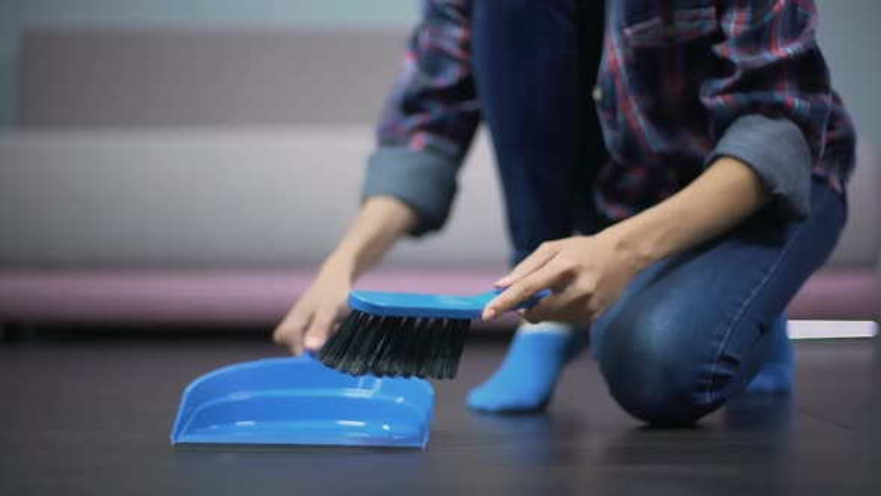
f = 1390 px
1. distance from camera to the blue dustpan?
1.23 meters
